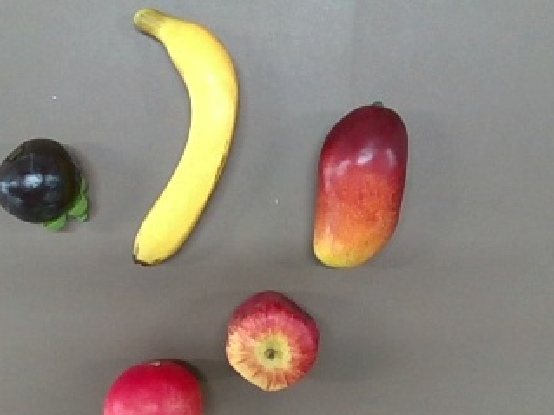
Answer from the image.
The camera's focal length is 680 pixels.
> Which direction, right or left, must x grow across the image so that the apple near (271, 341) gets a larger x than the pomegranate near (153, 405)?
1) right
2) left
1
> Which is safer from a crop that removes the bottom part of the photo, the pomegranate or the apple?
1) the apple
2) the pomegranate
1
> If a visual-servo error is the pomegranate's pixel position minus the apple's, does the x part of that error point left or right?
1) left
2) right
1
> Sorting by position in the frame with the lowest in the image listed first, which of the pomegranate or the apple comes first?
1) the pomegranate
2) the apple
1
